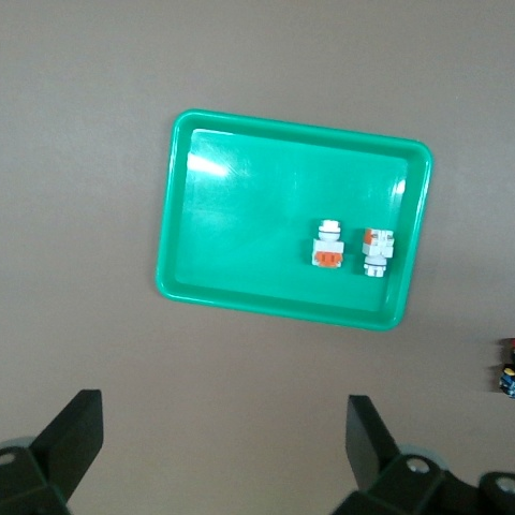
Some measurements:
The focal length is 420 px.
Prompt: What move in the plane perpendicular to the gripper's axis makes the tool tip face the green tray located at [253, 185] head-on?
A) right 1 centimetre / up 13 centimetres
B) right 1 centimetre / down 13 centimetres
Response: A

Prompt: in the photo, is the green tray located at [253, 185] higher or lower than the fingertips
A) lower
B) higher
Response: B

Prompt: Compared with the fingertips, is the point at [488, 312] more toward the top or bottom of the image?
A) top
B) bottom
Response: A

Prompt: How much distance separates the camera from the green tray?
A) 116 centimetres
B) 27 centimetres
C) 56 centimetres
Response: C

